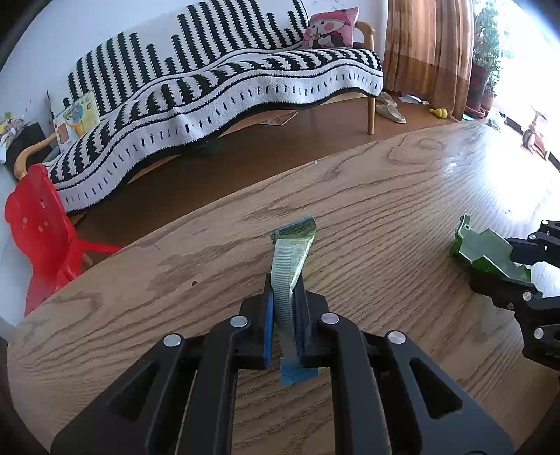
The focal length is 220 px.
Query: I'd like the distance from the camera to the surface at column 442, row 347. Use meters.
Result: 0.087 m
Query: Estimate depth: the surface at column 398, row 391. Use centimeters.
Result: 4.4 cm
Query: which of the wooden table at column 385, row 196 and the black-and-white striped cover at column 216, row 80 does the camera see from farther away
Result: the black-and-white striped cover
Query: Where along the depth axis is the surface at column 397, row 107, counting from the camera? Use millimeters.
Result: 1353 mm
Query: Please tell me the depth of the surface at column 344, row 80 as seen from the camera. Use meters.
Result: 0.696 m
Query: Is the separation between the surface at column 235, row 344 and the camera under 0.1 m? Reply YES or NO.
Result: YES
